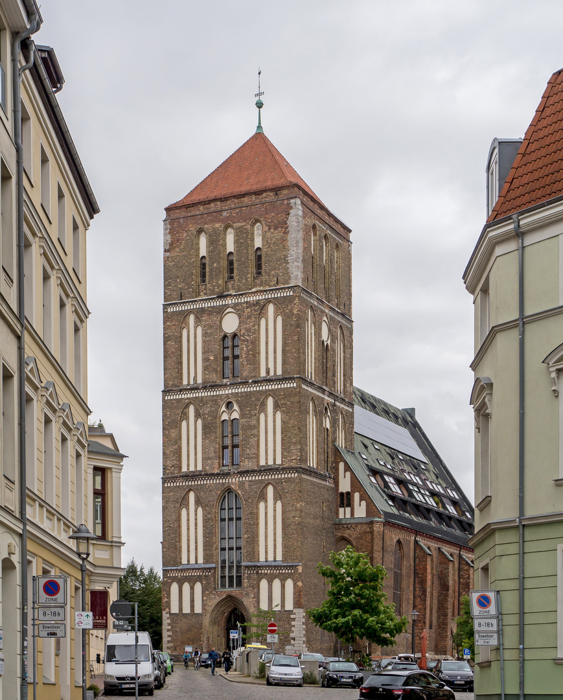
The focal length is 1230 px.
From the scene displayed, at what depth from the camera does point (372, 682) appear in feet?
94.1

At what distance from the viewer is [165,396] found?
3073 inches

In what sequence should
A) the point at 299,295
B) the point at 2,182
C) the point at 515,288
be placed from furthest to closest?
1. the point at 299,295
2. the point at 515,288
3. the point at 2,182

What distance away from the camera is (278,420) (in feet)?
244

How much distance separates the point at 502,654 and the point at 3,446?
988 centimetres

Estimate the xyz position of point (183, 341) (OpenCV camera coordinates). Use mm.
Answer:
(-6252, -555, 78000)

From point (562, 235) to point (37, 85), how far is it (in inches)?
423

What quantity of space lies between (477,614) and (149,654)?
72.1ft

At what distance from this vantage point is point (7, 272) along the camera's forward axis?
20.5 meters

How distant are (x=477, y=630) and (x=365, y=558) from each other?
43039 mm

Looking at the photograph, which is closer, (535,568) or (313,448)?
(535,568)

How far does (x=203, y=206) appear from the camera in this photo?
78.9 metres

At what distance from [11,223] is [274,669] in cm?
3238

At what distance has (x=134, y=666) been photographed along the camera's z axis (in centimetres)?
3991

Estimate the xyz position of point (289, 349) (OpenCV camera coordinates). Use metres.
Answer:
(0.51, -0.02, 74.50)

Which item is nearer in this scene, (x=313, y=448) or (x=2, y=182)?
(x=2, y=182)

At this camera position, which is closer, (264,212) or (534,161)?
(534,161)

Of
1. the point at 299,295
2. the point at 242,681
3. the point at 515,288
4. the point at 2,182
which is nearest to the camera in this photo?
the point at 2,182

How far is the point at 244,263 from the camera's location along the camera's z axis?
252 feet

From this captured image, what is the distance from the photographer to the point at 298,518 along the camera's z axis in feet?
237

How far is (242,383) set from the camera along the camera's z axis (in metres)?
75.4

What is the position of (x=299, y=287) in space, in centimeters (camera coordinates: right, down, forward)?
(111, -381, 7494)

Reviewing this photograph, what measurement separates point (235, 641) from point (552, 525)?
53371 millimetres
